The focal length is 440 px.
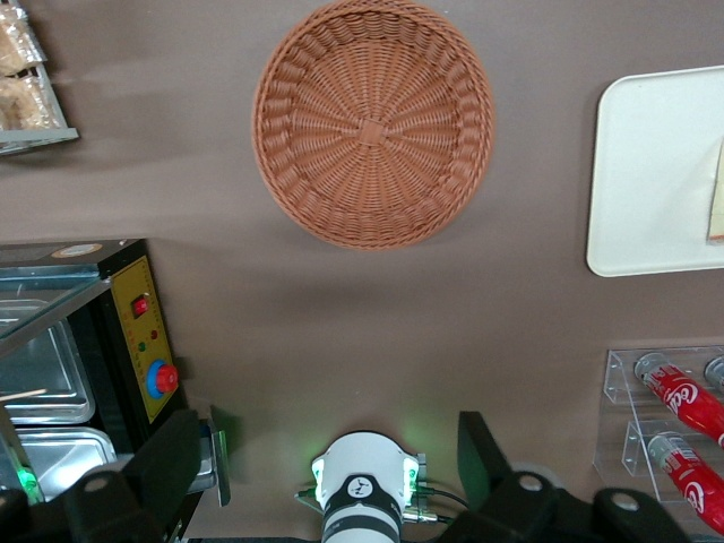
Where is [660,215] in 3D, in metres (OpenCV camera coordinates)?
(0.407, -0.085, 0.601)

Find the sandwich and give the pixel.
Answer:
(720, 192)

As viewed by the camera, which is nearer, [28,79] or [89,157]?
[28,79]

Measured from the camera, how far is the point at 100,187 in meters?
0.628

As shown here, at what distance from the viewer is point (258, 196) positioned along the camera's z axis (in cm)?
62.1

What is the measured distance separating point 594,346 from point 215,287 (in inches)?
23.45

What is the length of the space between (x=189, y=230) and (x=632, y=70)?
24.75 inches

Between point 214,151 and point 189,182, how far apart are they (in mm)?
60

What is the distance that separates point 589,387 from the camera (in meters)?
0.707

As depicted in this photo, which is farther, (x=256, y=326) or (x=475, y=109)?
(x=256, y=326)

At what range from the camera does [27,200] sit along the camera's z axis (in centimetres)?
64.1

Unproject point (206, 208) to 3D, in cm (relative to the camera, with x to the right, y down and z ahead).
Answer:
(-22.9, -9.9, 63.2)

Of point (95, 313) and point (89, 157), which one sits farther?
point (89, 157)

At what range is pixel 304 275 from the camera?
66.1 centimetres

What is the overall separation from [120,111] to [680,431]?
0.971 meters

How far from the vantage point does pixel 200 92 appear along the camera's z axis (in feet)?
1.886

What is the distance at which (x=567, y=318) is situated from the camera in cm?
66.6

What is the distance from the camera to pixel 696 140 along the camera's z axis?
56.5 centimetres
